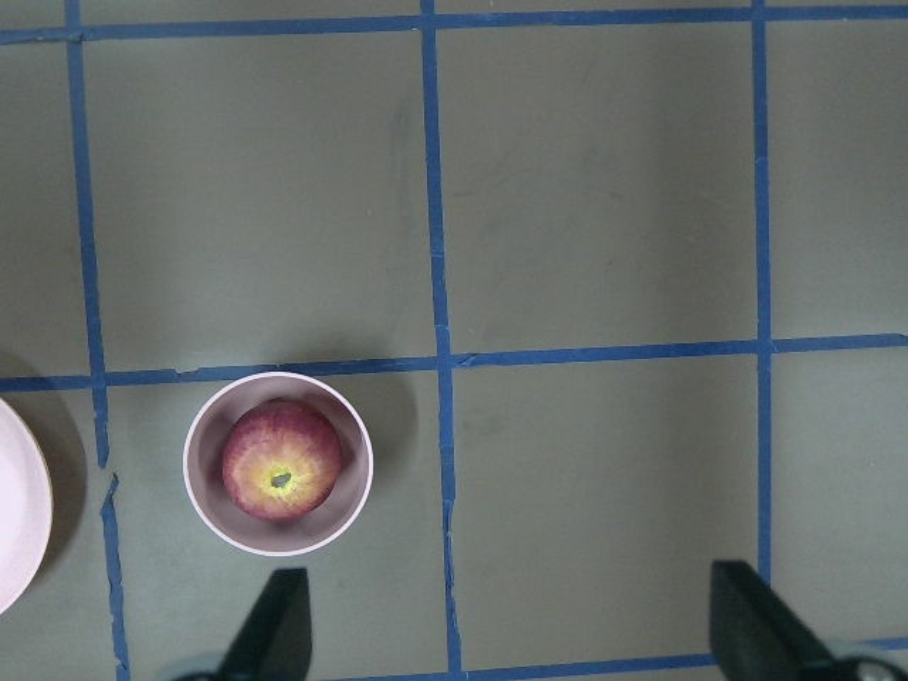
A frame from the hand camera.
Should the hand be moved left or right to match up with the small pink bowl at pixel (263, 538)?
left
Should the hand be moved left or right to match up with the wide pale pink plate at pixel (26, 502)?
left
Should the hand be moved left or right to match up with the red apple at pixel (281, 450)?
left
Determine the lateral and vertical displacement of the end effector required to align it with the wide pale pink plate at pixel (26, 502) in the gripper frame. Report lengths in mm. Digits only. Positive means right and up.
[-318, -86]
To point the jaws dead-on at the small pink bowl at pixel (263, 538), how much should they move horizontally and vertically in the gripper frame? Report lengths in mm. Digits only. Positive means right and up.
[-142, -99]
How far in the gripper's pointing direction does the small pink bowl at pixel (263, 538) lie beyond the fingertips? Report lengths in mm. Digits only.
262
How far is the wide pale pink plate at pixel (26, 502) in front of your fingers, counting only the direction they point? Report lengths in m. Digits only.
0.291
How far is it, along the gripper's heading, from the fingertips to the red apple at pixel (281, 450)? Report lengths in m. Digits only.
0.248
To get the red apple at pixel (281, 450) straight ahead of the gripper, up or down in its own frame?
down
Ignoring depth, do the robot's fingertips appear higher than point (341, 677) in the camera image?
yes
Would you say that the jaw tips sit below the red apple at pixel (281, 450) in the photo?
yes
